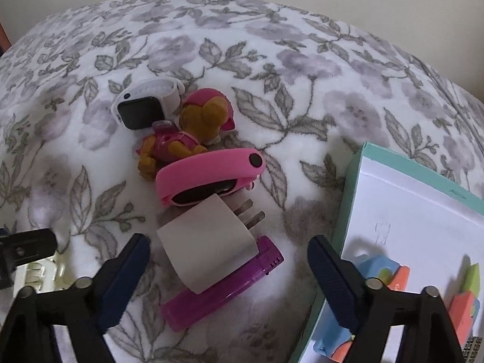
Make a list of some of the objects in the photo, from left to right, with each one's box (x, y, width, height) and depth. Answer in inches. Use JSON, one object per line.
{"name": "white smartwatch", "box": [111, 77, 74, 53], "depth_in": 6.2}
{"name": "pink dog toy figure", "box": [137, 88, 98, 92], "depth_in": 5.5}
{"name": "pink fitness band", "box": [155, 148, 111, 58], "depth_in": 4.3}
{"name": "white power adapter", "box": [157, 194, 101, 100], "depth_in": 4.2}
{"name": "pink fitness band", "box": [161, 236, 123, 96], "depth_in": 4.4}
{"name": "blue orange plastic toy", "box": [313, 255, 97, 108], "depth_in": 3.5}

